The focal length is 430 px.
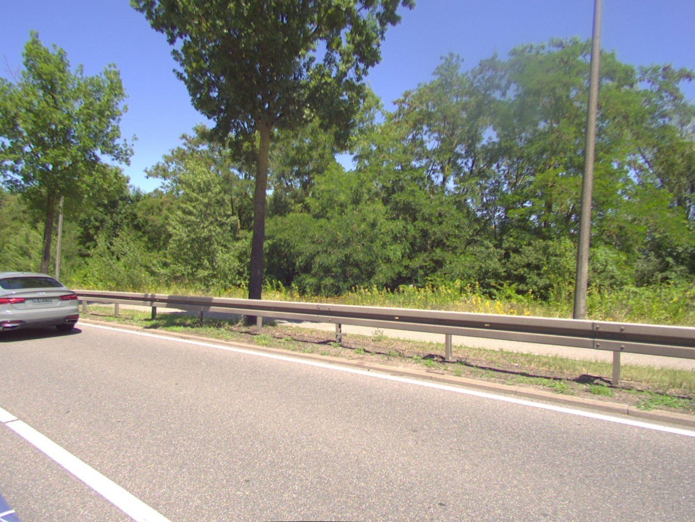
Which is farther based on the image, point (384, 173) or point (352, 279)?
point (384, 173)

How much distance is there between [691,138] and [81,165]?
28.3 metres

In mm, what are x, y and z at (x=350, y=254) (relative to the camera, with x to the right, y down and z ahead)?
(111, -265, 17699)

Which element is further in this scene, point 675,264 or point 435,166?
point 435,166

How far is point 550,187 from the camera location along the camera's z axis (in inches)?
752

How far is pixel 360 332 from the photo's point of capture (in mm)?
9498

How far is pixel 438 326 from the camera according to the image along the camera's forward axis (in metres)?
5.96

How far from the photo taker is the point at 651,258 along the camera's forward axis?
21509mm

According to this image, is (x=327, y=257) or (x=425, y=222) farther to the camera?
(x=425, y=222)

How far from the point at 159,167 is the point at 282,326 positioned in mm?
21284

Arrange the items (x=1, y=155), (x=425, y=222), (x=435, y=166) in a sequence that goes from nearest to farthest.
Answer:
(x=1, y=155), (x=425, y=222), (x=435, y=166)

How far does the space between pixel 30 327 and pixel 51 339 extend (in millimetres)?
930

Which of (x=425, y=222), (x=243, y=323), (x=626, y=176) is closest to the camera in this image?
(x=243, y=323)

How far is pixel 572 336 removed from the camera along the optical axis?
16.6 feet

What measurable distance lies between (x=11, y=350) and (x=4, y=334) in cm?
42

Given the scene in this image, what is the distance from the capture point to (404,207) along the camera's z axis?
834 inches

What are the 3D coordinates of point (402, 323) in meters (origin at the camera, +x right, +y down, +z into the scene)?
(0.79, 0.88, 6.37)

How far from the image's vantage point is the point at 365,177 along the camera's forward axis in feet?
76.0

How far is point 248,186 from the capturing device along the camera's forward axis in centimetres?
2811

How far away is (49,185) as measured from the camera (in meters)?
15.6

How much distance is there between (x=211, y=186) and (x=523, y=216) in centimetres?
1489

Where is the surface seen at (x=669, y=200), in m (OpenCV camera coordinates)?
(12.66, -2.32, 18.13)

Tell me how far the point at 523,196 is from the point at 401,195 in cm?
507
